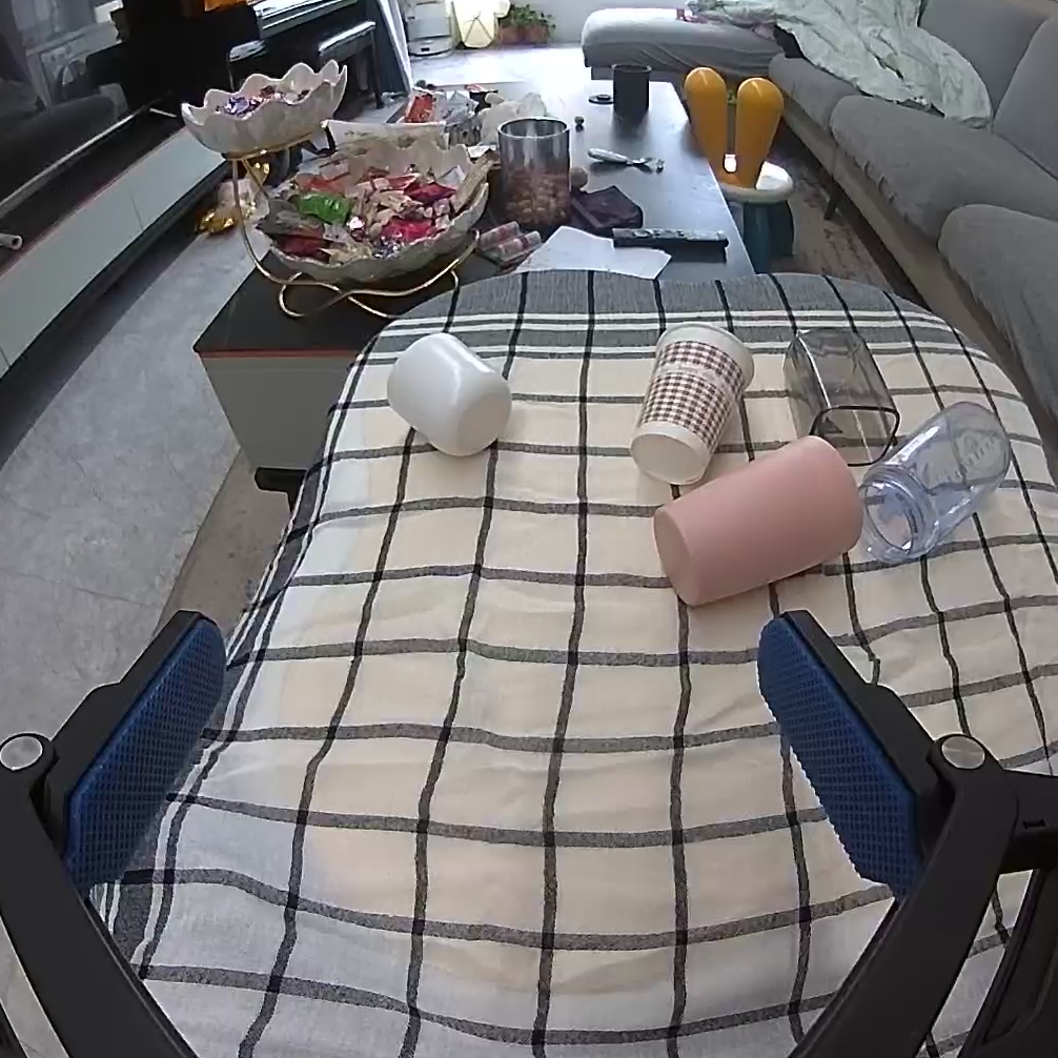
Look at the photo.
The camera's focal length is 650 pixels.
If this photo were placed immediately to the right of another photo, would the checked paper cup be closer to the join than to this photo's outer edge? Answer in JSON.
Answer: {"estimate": "no"}
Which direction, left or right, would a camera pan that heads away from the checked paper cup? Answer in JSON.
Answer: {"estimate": "left"}
